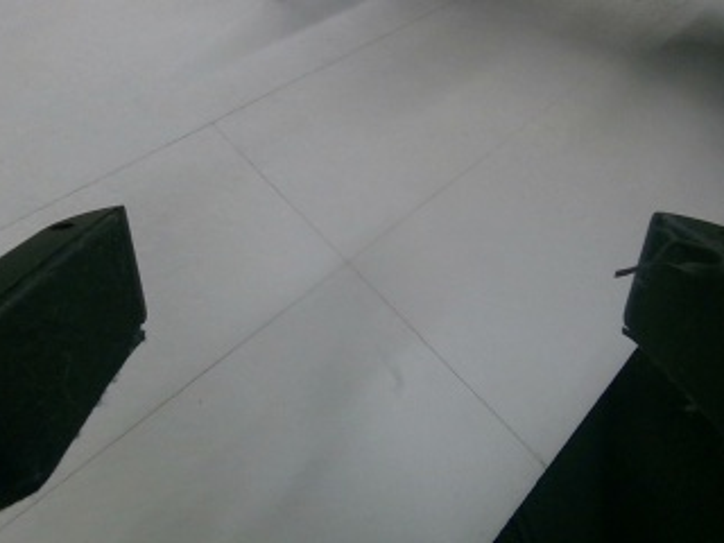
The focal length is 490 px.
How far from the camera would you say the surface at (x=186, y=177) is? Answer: Roughly 20.8 centimeters
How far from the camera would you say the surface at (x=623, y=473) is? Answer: Roughly 18.6 centimeters
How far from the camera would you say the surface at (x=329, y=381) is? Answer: Roughly 17.9 centimeters
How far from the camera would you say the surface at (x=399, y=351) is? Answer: Roughly 19.0 centimeters
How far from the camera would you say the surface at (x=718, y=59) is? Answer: Roughly 33.2 centimeters
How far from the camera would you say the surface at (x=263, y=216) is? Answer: Roughly 20.6 centimeters
